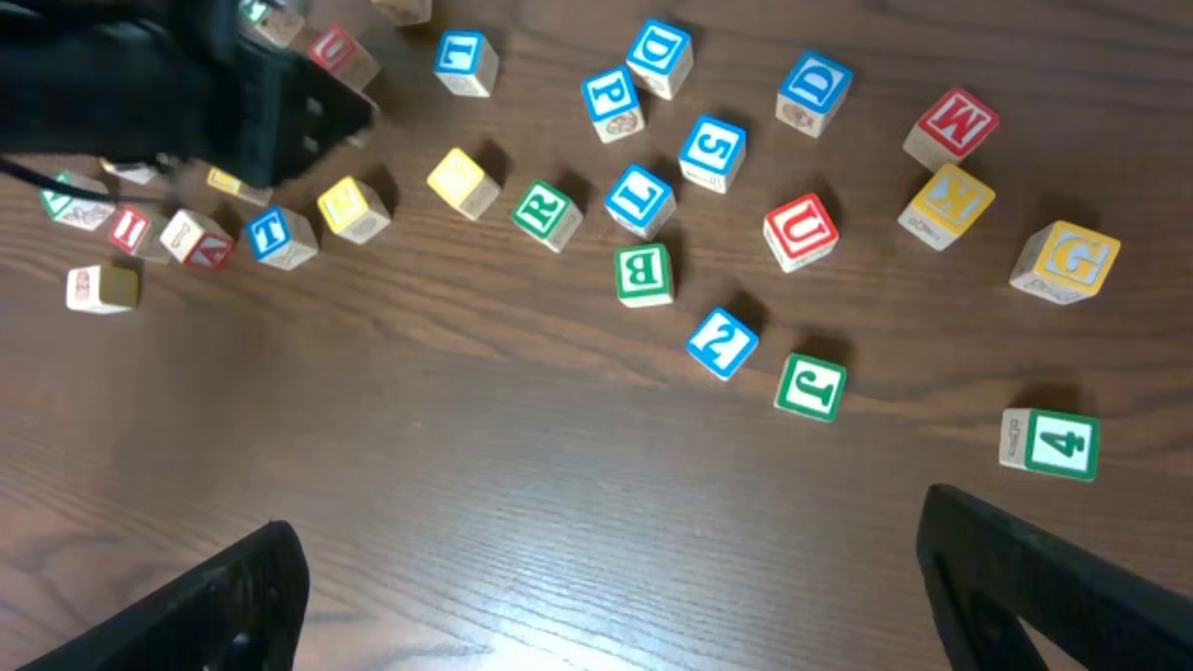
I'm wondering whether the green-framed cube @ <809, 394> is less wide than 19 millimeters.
No.
